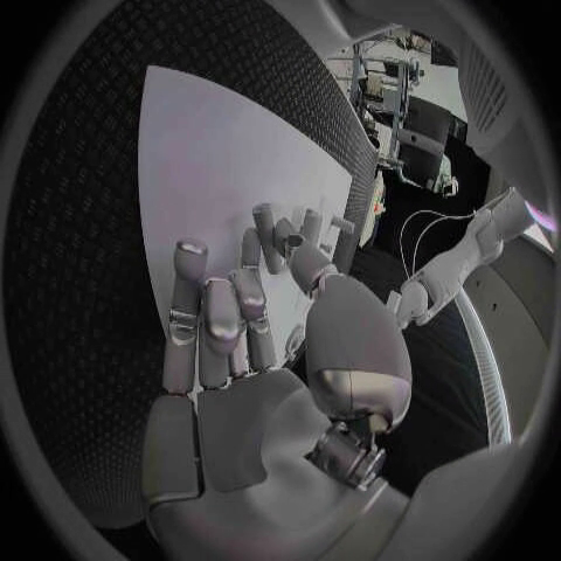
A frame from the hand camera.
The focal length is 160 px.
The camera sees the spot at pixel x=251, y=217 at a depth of 13.2 centimetres.
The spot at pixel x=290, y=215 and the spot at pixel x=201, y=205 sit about 10.6 centimetres from each other.
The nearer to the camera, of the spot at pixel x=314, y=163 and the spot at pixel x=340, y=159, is the spot at pixel x=314, y=163.
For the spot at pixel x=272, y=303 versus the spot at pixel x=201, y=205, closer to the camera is the spot at pixel x=201, y=205.
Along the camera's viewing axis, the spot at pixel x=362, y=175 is 39.1 centimetres out.
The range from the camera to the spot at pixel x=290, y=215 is 17.4 centimetres.
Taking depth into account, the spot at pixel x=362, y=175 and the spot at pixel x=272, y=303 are 42.3 centimetres apart.
